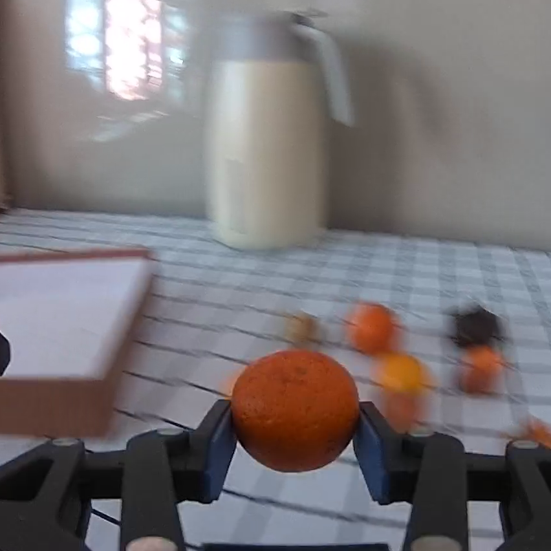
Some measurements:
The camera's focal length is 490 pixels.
In reality, the orange fruit located at column 294, row 400 is 3.1 centimeters wide.
Relative to the camera, the orange fruit located at column 294, row 400 sits at a depth of 11.5 centimeters.
